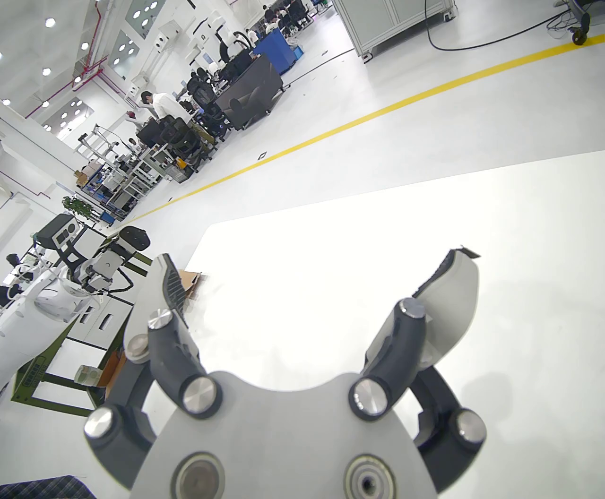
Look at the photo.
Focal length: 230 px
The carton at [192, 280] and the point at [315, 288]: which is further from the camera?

the carton at [192, 280]

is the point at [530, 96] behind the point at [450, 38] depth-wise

no

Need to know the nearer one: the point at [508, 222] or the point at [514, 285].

the point at [514, 285]

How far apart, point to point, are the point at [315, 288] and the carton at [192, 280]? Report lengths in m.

0.419 m

